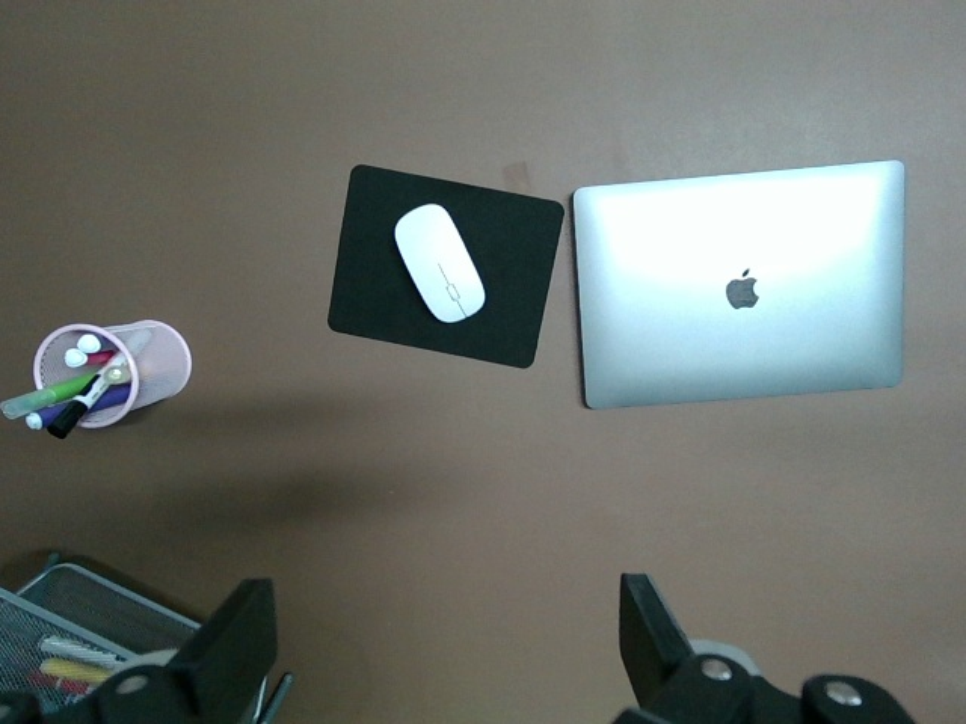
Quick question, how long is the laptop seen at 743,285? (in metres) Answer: 0.301 m.
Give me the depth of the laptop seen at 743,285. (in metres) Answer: 0.547 m.
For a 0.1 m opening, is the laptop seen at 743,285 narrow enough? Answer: No.
